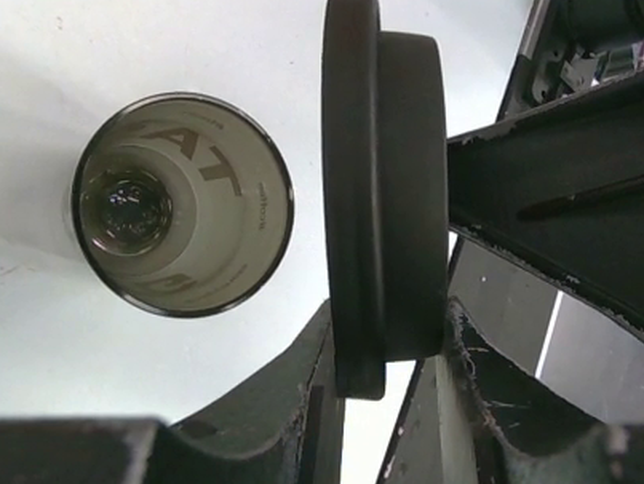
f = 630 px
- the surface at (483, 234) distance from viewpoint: 0.151 meters
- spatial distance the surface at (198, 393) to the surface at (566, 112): 0.272 meters
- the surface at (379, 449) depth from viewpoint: 0.420 meters
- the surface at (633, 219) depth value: 0.136 meters
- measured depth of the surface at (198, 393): 0.354 meters
